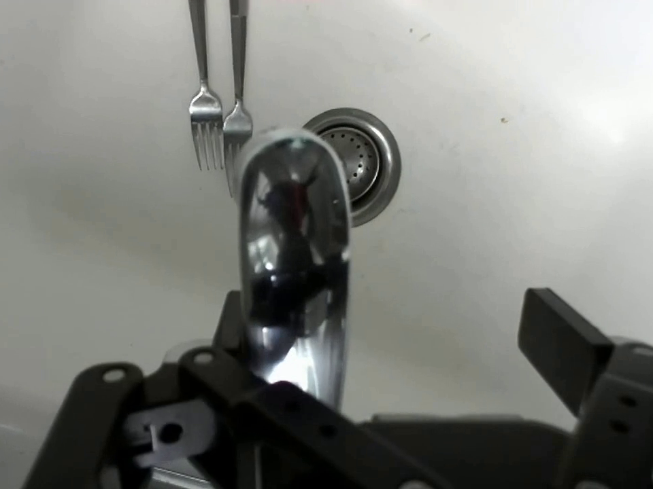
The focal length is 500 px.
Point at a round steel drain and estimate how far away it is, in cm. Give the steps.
Position in the image: (359, 136)
Edge pixels: (337, 108), (386, 205)
Apparent size = sqrt((386 - 337)^2 + (205 - 108)^2) = 109 px
Physical size ≈ 10.6 cm
Depth = focal length * physical size / apparent size = 500 * 10.6 / 109 = 48.6 cm
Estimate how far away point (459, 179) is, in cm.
49.7
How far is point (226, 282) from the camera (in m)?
0.475
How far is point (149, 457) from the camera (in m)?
0.113
